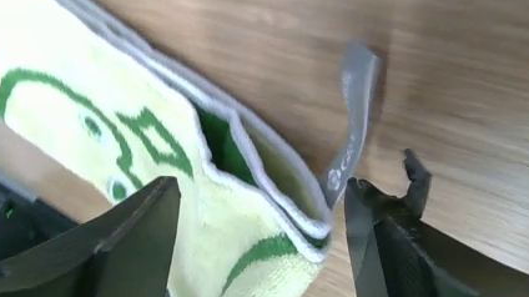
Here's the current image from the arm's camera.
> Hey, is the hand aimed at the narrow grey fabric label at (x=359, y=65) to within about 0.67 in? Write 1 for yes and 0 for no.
0
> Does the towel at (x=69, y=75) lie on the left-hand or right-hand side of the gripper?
left
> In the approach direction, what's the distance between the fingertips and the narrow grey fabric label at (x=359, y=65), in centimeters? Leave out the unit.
2.4
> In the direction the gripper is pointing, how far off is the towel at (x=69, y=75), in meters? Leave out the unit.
0.089
